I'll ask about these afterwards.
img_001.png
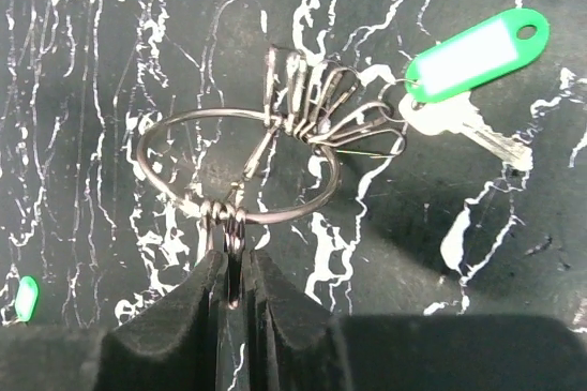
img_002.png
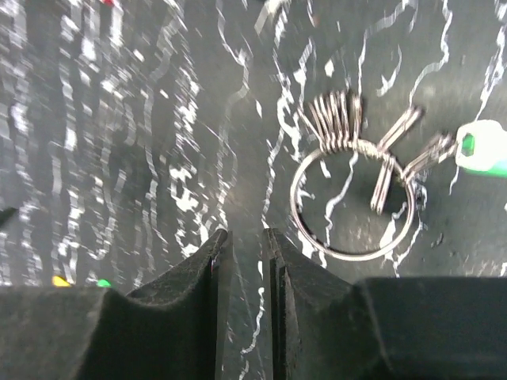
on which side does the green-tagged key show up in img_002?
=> Right
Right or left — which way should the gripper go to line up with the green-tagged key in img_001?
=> Left
